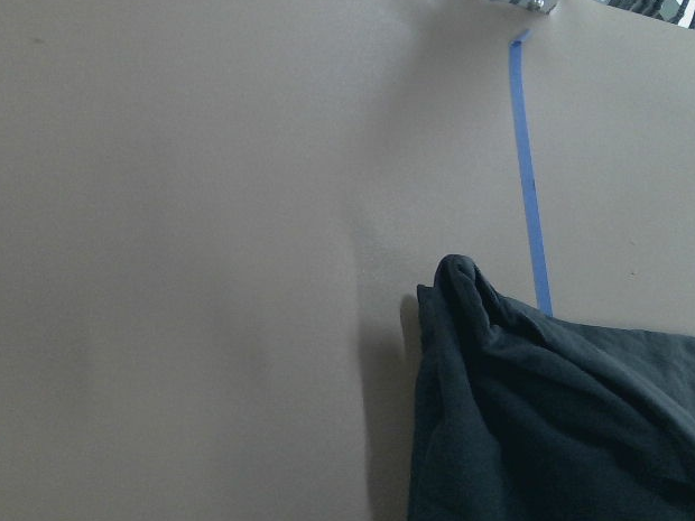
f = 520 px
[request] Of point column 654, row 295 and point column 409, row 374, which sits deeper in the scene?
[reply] point column 654, row 295
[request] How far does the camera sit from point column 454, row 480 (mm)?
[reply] 231
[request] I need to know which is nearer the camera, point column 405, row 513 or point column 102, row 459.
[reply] point column 102, row 459
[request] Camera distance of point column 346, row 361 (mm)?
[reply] 261
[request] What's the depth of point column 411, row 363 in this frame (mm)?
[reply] 272
